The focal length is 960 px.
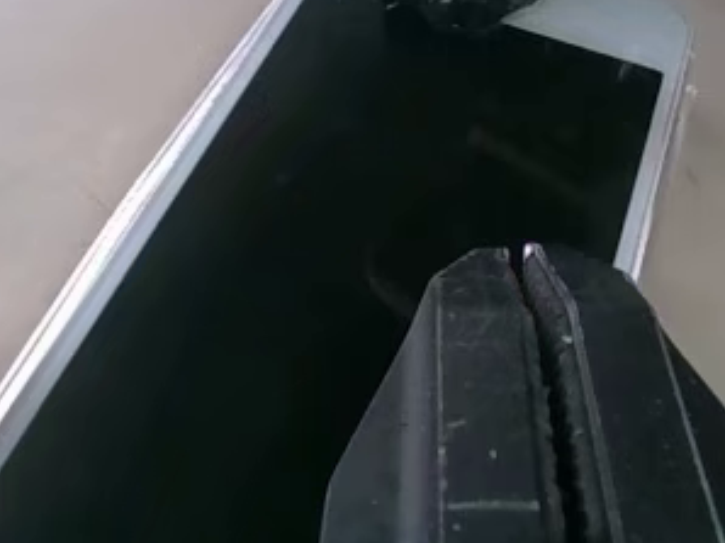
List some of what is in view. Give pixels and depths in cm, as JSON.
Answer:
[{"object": "white smartphone", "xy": [332, 312], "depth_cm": 11.0}]

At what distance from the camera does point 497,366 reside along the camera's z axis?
0.070 m

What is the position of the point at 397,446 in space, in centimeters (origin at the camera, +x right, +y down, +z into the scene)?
(0.2, 1.2, 6.6)

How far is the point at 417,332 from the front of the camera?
0.260 ft

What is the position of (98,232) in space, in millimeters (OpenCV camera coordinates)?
(-30, -4, 111)

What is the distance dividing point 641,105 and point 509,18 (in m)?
0.021

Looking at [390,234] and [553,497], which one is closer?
[553,497]

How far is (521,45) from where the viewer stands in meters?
0.124

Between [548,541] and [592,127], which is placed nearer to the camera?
[548,541]

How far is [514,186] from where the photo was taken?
122 mm

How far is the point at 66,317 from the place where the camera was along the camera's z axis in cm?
10.3

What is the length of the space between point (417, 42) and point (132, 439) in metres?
0.060

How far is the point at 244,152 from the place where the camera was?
12.2cm

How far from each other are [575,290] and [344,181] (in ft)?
0.163

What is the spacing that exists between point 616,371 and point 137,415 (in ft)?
0.177

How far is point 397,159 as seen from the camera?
12.3cm

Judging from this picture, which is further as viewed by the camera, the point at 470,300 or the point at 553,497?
the point at 470,300

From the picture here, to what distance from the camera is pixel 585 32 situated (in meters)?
0.126
